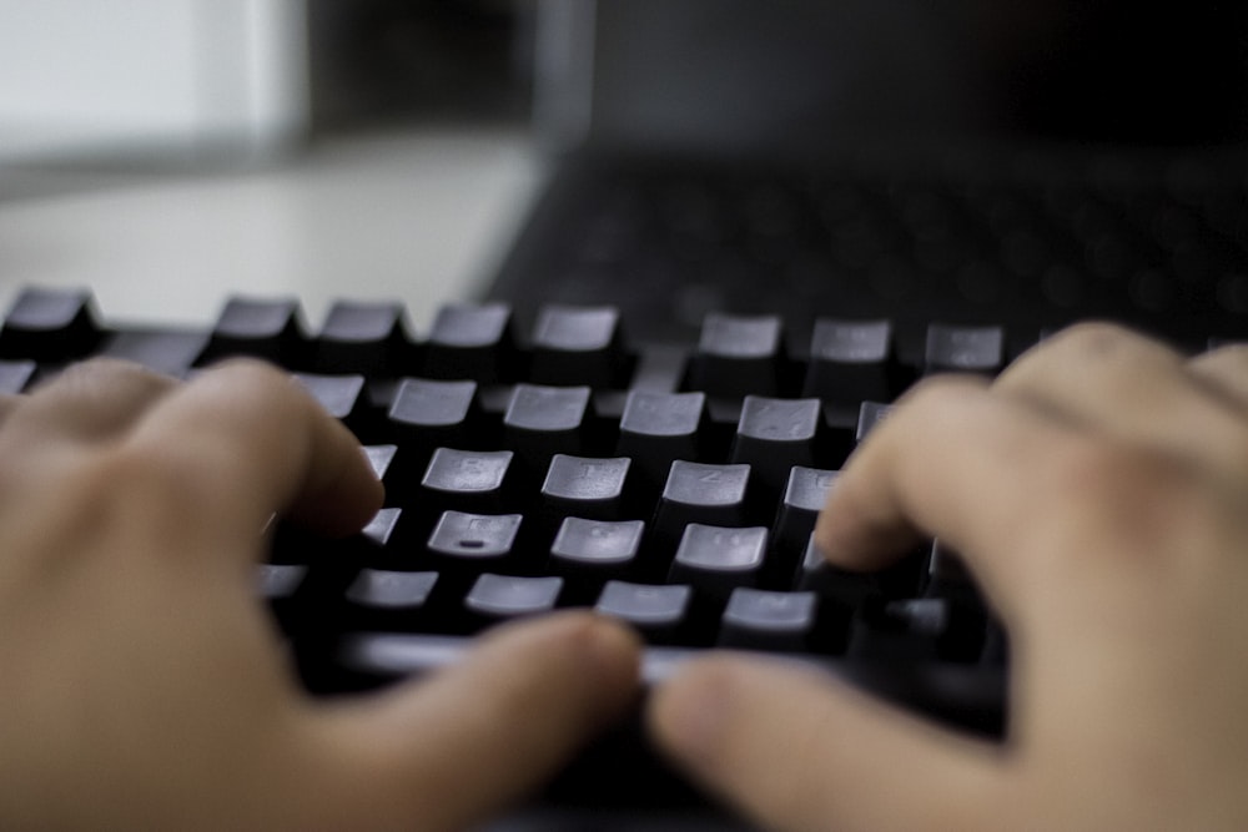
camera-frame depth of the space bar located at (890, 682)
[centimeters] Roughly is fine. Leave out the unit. 31
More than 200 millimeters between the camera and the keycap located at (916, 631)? yes
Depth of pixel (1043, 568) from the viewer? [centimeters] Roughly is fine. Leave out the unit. 29
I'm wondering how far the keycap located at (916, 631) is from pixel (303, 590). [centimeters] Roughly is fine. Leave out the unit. 9
